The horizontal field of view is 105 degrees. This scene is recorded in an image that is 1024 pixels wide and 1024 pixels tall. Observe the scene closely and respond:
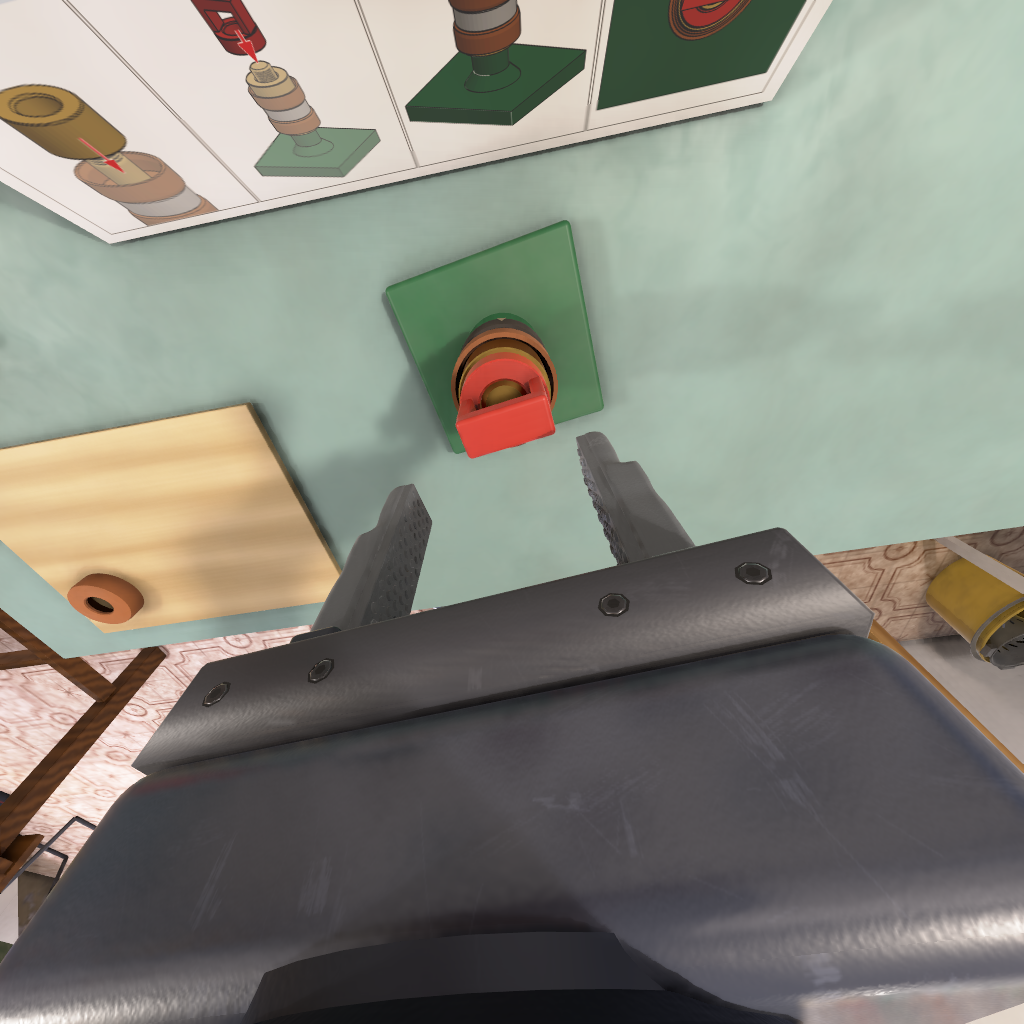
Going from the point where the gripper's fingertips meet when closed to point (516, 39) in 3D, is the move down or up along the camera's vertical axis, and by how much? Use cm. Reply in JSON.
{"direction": "up", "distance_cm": 20.1}

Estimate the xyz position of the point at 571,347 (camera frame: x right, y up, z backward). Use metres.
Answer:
(0.044, 0.120, -0.288)

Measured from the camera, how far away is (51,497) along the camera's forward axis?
356 mm

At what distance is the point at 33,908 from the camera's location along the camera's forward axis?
3.23 metres

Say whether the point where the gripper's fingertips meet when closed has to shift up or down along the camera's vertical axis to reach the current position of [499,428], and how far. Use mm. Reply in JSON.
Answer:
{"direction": "up", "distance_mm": 23}

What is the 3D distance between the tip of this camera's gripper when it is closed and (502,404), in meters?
0.03

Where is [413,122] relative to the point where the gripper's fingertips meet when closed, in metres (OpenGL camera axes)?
(-0.047, 0.194, -0.053)

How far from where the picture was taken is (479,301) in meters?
0.27

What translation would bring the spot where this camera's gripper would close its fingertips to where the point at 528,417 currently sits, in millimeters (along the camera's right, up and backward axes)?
(12, 27, -7)

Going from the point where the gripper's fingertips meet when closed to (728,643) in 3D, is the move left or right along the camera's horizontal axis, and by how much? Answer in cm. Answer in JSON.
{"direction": "right", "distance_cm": 3.3}

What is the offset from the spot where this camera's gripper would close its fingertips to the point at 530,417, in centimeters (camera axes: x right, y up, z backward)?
(1.2, 2.7, -0.7)

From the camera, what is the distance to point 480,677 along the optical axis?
0.187 ft

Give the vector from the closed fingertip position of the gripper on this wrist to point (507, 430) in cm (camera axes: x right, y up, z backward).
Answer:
(0.3, 2.2, -1.0)

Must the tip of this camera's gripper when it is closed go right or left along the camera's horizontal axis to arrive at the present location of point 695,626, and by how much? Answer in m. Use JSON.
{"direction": "right", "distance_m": 0.030}

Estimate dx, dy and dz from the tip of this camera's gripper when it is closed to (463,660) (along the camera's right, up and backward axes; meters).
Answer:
(-0.003, -0.035, 0.095)

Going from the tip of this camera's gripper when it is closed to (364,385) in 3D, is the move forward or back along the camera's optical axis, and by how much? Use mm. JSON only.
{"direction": "forward", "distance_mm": 161}

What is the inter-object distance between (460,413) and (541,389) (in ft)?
0.12

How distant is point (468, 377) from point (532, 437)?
45mm

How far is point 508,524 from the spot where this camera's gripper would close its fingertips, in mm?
240

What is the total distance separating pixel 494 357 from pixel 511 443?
46 mm
